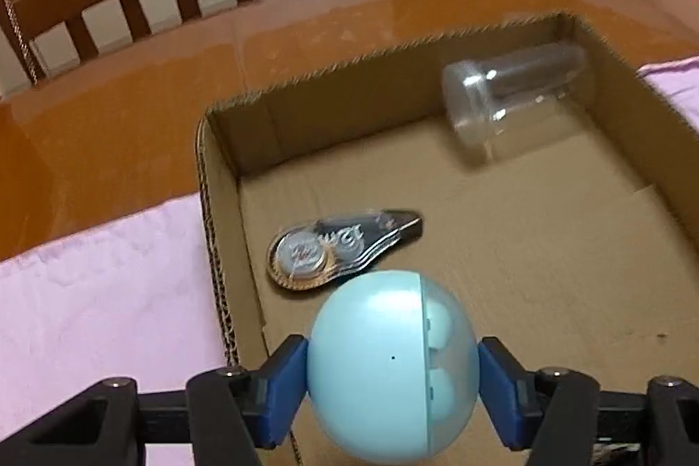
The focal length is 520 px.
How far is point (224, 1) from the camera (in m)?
1.86
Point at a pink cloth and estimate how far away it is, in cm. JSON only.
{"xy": [72, 307], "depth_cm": 28.6}
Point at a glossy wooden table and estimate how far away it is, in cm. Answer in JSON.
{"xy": [121, 84], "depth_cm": 42.7}
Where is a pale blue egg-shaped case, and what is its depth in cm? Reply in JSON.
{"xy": [393, 367], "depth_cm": 13.2}
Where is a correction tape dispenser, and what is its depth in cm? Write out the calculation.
Position in the image: (341, 247)
Edges: (267, 268), (422, 227)
Size in pixels = √((422 − 267)² + (268 − 227)²) = 160 px
Actual size ≈ 8.7 cm
Depth = focal length × actual size ÷ size in pixels = 520 × 8.7 ÷ 160 = 28.3 cm
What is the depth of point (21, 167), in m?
0.37
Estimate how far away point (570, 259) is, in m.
0.27
